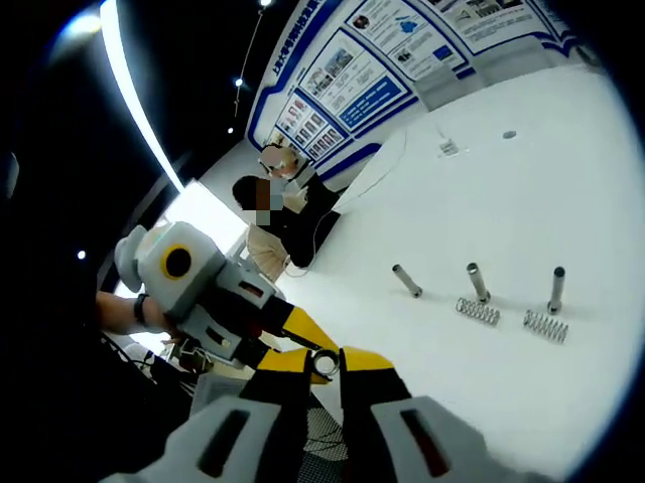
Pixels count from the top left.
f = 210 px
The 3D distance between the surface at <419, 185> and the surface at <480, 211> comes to 21 centimetres.
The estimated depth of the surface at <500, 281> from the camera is 17 centimetres.
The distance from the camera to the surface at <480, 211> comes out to 26 centimetres.
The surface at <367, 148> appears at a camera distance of 273 centimetres.
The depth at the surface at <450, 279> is 24 centimetres.
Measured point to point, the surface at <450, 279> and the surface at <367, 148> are 292 centimetres apart.
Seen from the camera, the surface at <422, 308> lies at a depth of 24 centimetres.
